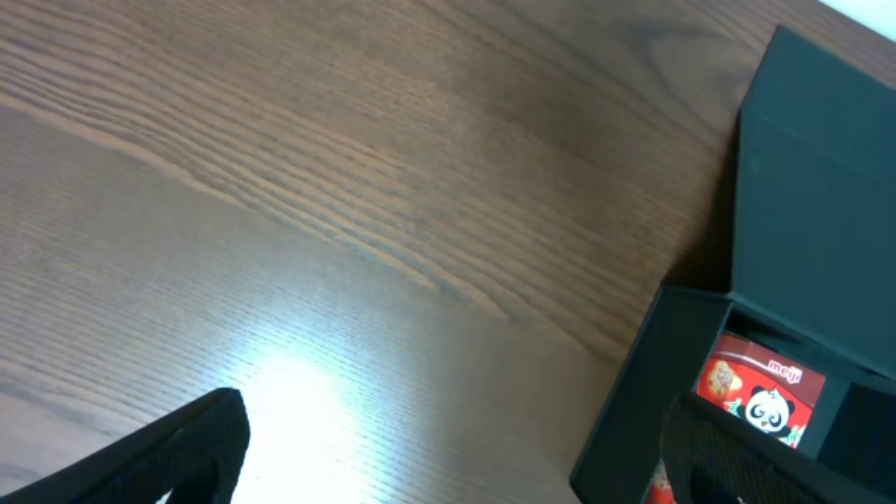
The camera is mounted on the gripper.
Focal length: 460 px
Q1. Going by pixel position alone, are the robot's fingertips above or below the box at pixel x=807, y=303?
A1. Below

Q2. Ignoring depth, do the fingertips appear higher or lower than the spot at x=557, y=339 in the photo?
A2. Lower

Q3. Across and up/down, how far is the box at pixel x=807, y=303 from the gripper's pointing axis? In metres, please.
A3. Right by 0.247 m, down by 0.096 m

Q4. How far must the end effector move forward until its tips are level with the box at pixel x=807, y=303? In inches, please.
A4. 7.7 in

